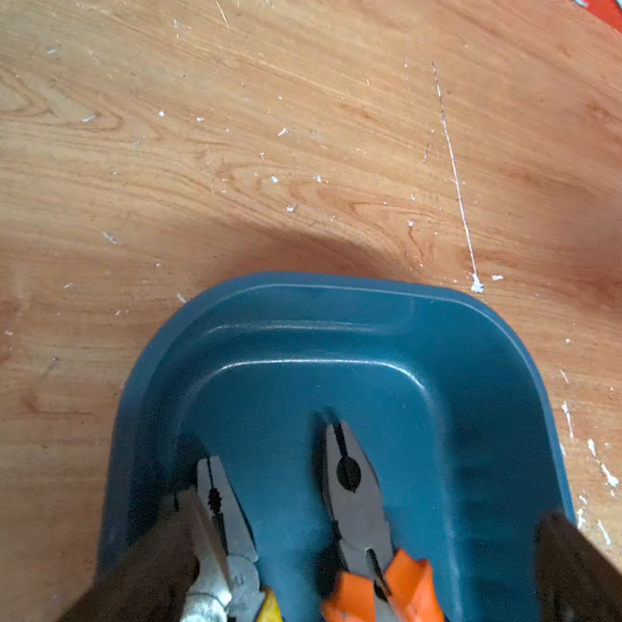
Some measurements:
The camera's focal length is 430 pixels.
Along the tool's pointing axis, how far past the tip is the pliers @ column 382, row 612 (cm)?
Answer: 3.5 cm
Find the gripper-frame vertical offset from the pointing axis to the pliers @ column 382, row 612. Measure in cm.
Answer: 9.5 cm down
how far left or right do the fingers have to go to be in line with the pliers @ column 382, row 612
Measure in cm.
Answer: 1.0 cm to the right
